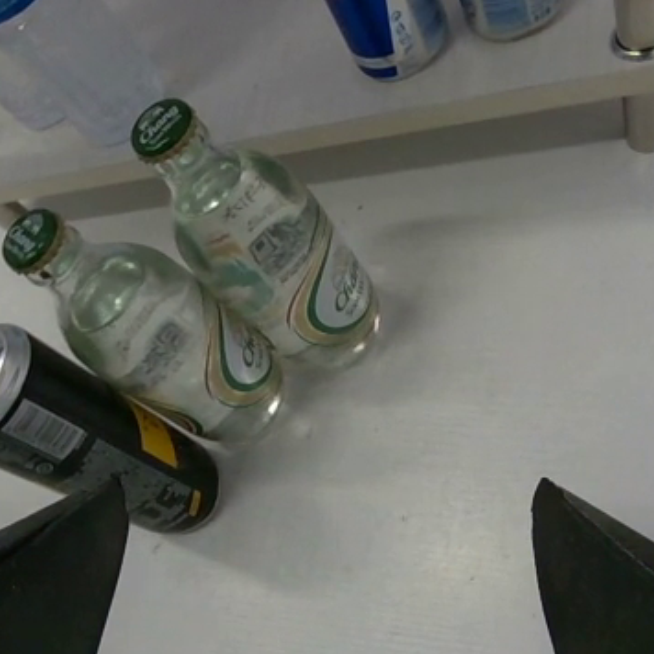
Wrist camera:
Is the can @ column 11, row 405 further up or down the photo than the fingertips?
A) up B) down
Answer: A
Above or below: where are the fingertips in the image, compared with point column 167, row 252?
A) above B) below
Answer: B
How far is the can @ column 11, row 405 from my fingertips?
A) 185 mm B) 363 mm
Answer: A
